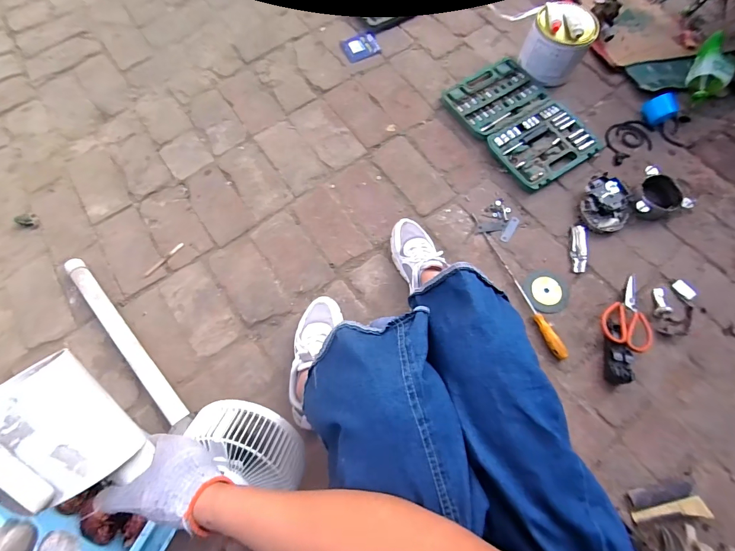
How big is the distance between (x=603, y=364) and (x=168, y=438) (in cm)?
83.0

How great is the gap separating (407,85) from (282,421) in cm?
95.3

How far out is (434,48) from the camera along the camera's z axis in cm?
109.7

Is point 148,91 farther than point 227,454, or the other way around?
point 148,91

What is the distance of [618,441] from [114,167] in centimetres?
138.6

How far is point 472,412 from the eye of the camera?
356 millimetres

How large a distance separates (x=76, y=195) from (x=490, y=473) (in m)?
1.16

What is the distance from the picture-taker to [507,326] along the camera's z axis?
0.37 metres

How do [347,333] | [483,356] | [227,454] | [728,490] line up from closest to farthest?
[483,356] → [347,333] → [227,454] → [728,490]

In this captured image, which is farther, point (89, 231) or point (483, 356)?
point (89, 231)

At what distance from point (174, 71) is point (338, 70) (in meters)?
0.51

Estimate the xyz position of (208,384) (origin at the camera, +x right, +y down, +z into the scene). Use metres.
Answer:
(-0.351, 0.242, 0.803)

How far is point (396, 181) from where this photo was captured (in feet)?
3.15

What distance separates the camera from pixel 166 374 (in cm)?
80.5

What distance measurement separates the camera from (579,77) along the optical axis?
1.07m

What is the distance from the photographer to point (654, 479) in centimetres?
71.5

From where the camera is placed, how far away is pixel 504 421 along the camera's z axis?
349 mm

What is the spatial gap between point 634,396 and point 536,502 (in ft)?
1.95

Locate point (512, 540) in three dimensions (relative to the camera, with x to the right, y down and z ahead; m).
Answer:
(0.137, 0.251, 0.344)

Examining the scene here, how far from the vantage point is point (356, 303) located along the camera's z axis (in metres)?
0.85

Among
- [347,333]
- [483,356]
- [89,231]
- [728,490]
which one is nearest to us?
[483,356]

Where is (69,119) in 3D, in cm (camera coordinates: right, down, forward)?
(-86.6, -45.2, 105.7)

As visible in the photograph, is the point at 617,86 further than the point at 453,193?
Yes
